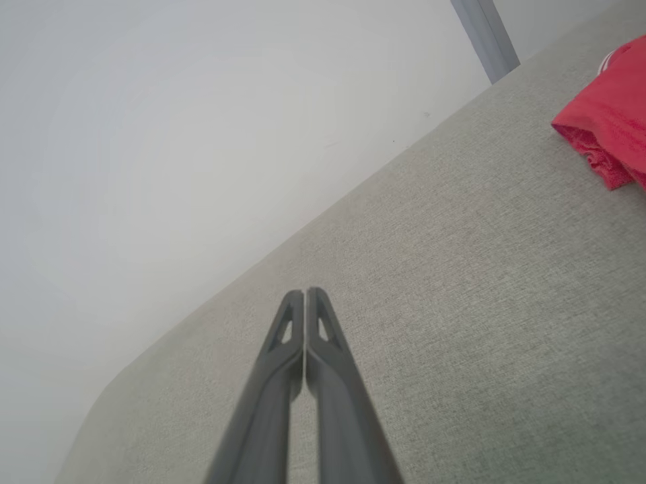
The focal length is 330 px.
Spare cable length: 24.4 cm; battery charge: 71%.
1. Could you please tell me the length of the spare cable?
The spare cable is 24.4 cm long.
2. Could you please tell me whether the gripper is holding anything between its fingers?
No, it's empty.
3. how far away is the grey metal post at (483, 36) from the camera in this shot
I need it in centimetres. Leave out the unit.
54.6
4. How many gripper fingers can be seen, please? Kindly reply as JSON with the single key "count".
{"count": 2}
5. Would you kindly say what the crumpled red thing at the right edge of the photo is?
A piece of red fabric
